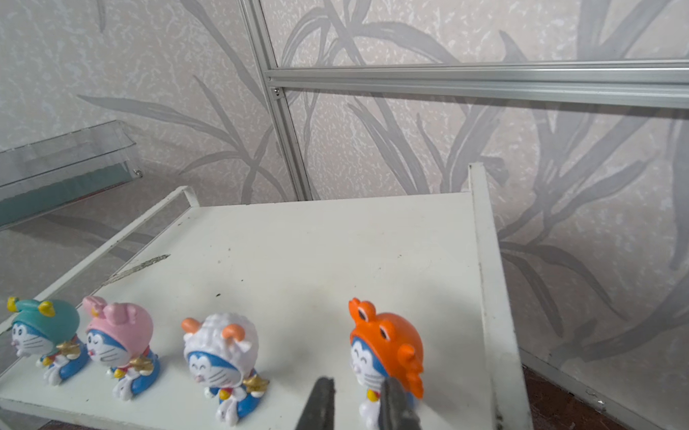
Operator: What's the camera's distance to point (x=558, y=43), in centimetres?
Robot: Approx. 32.6 centimetres
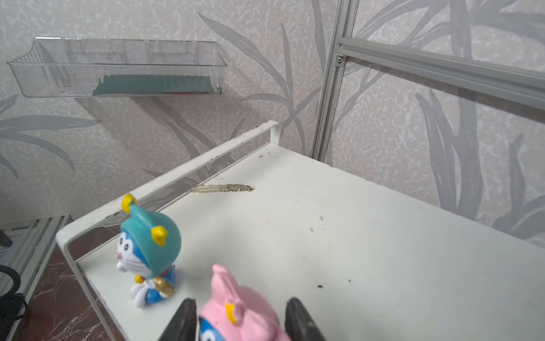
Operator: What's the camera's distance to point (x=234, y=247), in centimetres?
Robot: Approx. 14.7 centimetres
